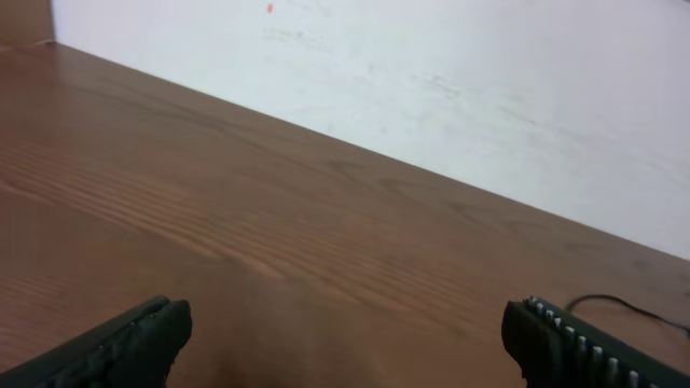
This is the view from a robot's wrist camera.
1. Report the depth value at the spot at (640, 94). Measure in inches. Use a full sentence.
From where the picture was taken, the spot at (640, 94) is about 21 inches away.
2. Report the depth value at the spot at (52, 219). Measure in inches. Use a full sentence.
From where the picture was taken, the spot at (52, 219) is about 11 inches away.
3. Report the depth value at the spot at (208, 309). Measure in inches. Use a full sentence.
From where the picture was taken, the spot at (208, 309) is about 11 inches away.
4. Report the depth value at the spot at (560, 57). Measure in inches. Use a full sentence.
From where the picture was taken, the spot at (560, 57) is about 20 inches away.
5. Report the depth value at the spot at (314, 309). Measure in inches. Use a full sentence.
From where the picture was taken, the spot at (314, 309) is about 12 inches away.
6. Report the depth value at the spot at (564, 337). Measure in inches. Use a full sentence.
From where the picture was taken, the spot at (564, 337) is about 3 inches away.
